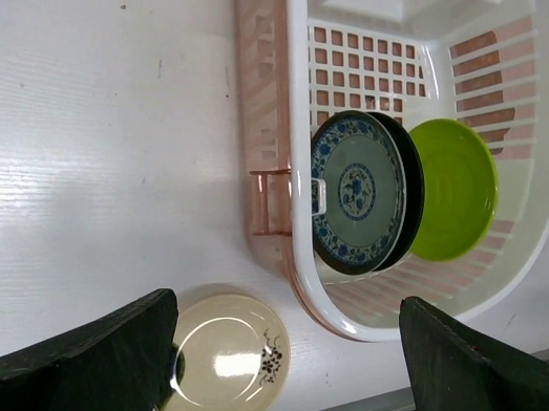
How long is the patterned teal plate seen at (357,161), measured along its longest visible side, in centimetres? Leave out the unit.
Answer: 14.5
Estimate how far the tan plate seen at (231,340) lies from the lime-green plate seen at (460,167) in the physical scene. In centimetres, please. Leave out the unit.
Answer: 29.9
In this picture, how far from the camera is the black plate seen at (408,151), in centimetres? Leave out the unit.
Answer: 34.4
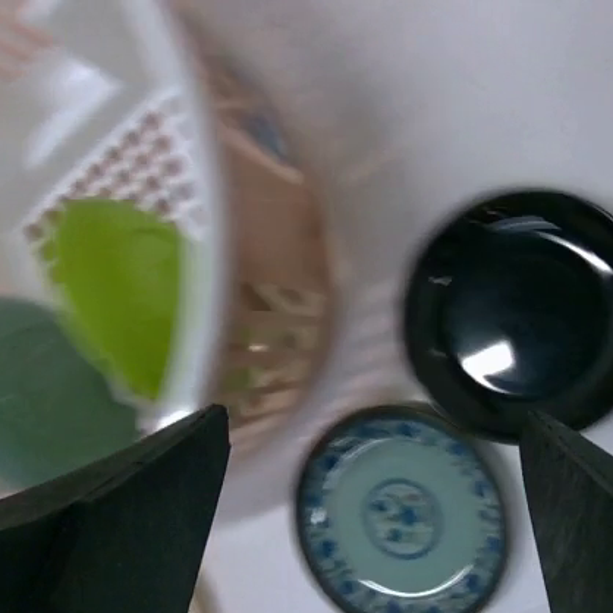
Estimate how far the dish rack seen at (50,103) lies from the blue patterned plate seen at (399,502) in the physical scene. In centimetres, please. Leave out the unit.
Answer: 42.2
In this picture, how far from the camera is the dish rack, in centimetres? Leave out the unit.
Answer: 46.4
